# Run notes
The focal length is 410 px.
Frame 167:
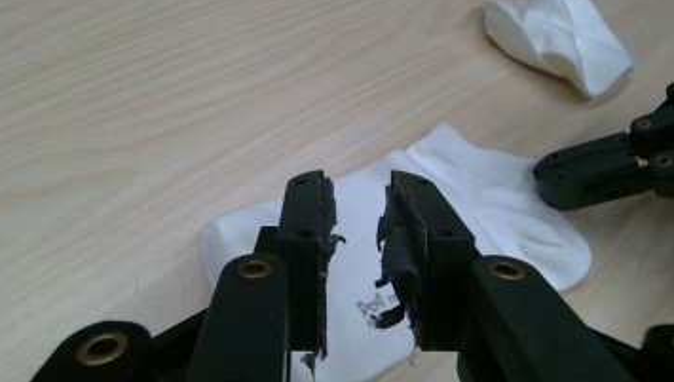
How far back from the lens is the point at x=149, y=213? 0.169 m
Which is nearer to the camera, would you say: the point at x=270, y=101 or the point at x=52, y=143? The point at x=52, y=143
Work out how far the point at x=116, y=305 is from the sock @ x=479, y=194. 0.167 m
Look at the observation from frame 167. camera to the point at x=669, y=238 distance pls 0.212 m
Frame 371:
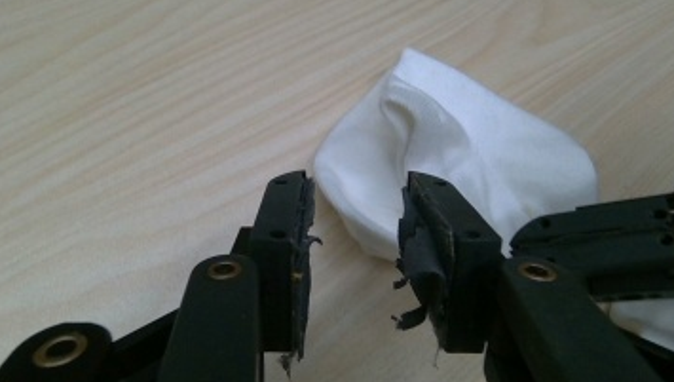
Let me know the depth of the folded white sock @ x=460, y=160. 0.130 m
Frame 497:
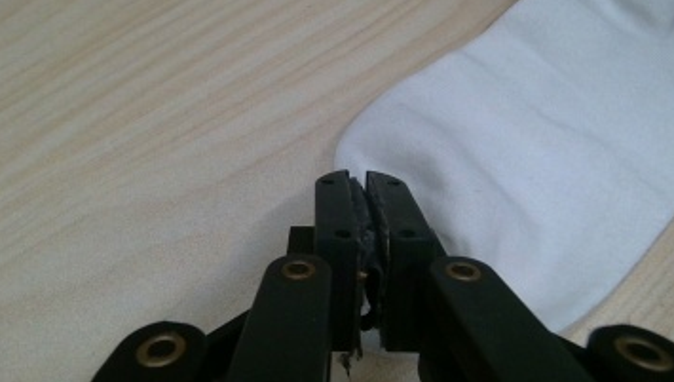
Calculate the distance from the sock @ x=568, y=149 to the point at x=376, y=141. 0.064 m
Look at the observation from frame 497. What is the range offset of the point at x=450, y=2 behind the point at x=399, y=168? 0.047 m
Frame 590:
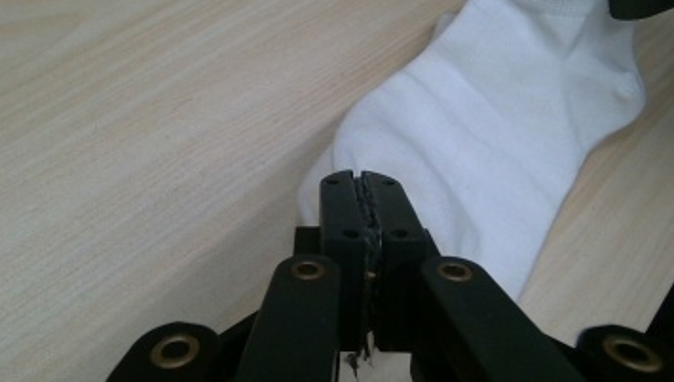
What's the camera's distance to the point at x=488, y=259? 0.141 m
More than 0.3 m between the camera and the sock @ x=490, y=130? No
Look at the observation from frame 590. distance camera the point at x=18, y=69 0.148 m
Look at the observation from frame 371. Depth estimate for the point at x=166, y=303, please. 0.130 m
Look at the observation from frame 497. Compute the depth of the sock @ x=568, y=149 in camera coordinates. 0.131 m
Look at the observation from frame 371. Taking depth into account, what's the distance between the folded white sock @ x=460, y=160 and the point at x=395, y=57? 0.090 m
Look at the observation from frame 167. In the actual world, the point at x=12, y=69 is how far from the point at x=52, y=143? 0.054 m
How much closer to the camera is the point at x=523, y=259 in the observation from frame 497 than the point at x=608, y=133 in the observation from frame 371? 0.078 m
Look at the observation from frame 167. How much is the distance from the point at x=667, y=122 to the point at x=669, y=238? 0.068 m
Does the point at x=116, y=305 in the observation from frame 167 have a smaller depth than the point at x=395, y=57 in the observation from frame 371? Yes
